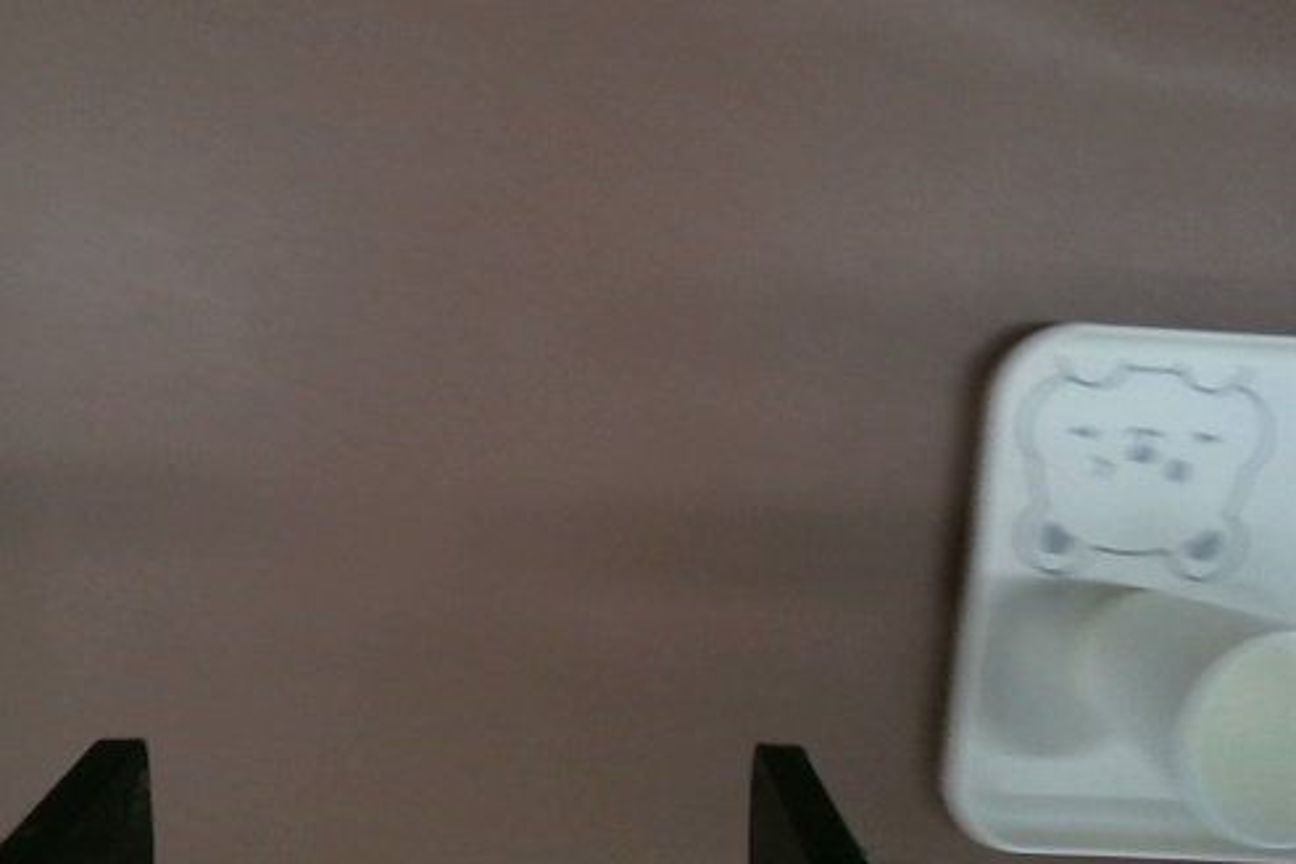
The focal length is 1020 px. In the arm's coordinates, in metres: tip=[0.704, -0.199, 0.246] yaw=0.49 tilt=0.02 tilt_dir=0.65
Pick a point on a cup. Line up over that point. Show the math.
Cup: at (1228, 696)
Going straight down, the gripper lands at: (477, 512)
Offset right in the image: about 0.254 m
Offset up in the image: about -0.054 m
Image right, in the arm's axes = (cos(yaw), sin(yaw)) = (cos(0.49), sin(0.49)) = (0.882, 0.471)
Image up, in the arm's axes = (-sin(yaw), cos(yaw)) = (-0.471, 0.882)
Move = offset right * image right + offset up * image up = 0.254 * (0.882, 0.471) + (-0.054) * (-0.471, 0.882) = (0.249, 0.072) m
Target = tip + move = (0.704, -0.199) + (0.249, 0.072) = (0.953, -0.127) m
Length of the move = sqrt(0.249^2 + 0.072^2) = 0.259 m
Lined up to begin with (within 0.02 m)? 0.259 >= 0.02, so no
